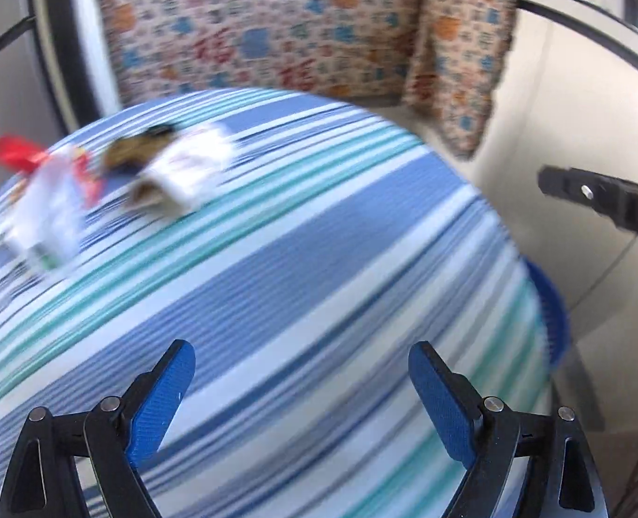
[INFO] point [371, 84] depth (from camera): 85.0 cm
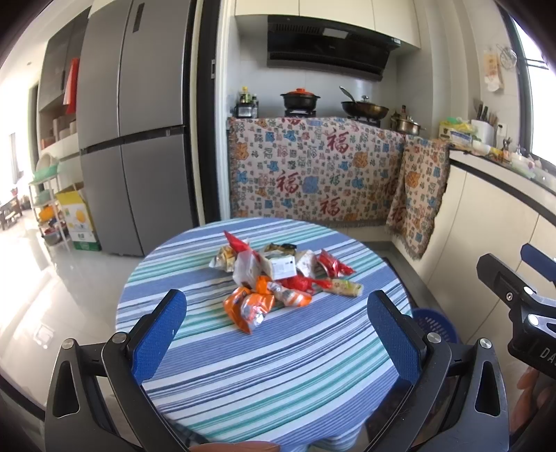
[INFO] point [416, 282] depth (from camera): 105.1 cm
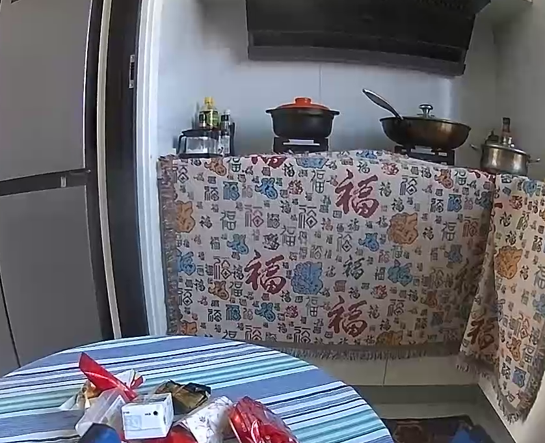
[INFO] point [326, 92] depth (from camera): 162.9 cm
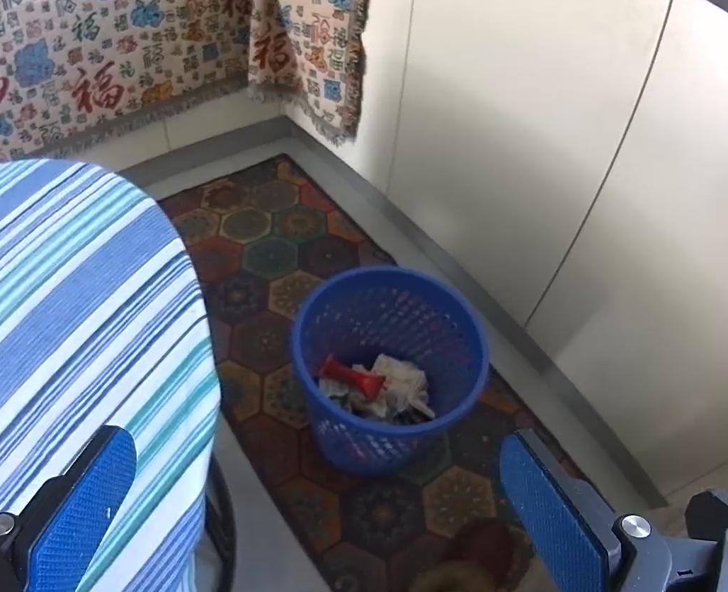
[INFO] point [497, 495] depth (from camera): 64.5 cm
